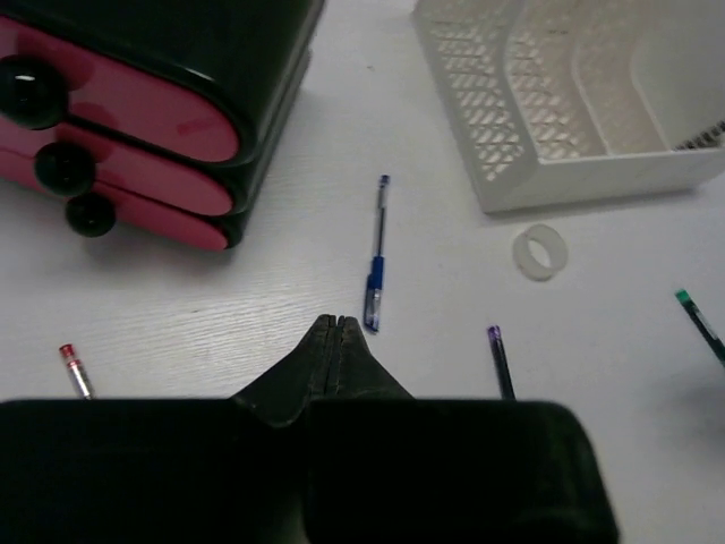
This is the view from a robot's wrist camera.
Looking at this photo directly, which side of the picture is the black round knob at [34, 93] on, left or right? left
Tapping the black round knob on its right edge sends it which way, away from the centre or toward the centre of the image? away from the centre
